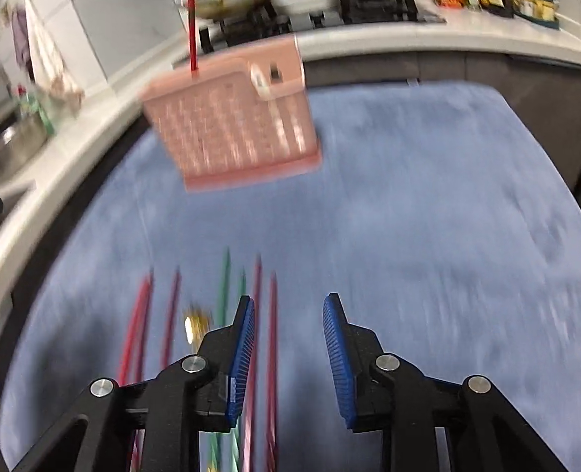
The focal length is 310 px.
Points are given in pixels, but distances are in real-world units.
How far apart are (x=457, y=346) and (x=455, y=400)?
155mm

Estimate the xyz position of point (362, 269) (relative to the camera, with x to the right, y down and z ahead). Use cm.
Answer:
(6.1, 2.8, 25.7)

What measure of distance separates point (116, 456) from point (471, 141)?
0.423m

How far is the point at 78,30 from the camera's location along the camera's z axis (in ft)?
1.804

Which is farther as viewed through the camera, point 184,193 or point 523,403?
point 184,193

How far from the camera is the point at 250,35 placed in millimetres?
756

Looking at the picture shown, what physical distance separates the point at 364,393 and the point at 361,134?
0.366 metres

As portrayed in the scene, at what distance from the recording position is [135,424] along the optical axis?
63 mm

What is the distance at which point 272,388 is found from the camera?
0.683 ft

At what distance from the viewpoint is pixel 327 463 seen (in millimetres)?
163

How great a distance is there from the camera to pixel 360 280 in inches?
9.87

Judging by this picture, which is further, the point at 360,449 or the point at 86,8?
the point at 86,8

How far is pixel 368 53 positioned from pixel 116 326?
691mm

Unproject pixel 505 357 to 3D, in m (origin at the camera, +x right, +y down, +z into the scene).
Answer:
(0.158, 0.090, 0.173)

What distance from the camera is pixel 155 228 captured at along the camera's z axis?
36.0cm

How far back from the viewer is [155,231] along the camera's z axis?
1.174ft

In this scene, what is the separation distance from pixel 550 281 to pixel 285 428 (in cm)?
24.8

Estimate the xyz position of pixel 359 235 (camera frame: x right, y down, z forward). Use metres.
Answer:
(0.064, 0.000, 0.280)

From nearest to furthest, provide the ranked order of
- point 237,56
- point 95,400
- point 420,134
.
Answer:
point 95,400 < point 237,56 < point 420,134

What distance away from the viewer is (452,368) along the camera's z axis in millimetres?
183

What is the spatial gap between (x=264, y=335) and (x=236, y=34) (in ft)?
3.023

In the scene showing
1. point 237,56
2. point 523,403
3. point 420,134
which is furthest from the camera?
point 420,134

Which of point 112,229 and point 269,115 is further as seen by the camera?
point 112,229
